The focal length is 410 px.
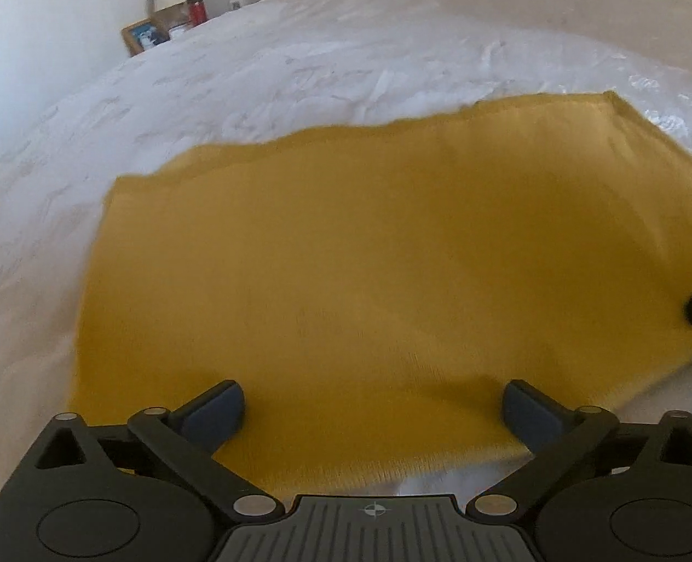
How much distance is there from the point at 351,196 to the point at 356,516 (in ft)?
0.607

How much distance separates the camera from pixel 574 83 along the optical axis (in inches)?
13.09

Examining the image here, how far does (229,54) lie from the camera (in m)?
0.521

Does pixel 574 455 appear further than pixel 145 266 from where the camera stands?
No

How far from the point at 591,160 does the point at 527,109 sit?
76 mm

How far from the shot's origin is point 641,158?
0.701 ft

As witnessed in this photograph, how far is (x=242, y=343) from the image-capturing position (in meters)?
0.162

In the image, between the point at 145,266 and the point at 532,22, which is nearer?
the point at 145,266

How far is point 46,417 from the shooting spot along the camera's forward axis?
0.142 metres

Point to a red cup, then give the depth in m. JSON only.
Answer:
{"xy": [196, 7], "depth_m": 1.021}

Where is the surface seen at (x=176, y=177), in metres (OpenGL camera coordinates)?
(-0.121, 0.073, -0.264)

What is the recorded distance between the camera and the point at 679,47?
1.413 ft

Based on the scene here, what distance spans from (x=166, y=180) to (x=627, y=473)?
296mm

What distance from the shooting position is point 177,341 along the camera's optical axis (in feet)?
0.549

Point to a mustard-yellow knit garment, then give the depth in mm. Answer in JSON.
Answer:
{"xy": [379, 277], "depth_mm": 177}

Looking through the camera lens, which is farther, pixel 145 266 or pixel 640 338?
pixel 145 266

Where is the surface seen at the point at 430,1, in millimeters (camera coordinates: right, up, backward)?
(158, 560, -656)

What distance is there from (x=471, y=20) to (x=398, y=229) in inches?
22.01

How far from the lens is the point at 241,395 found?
13.4cm
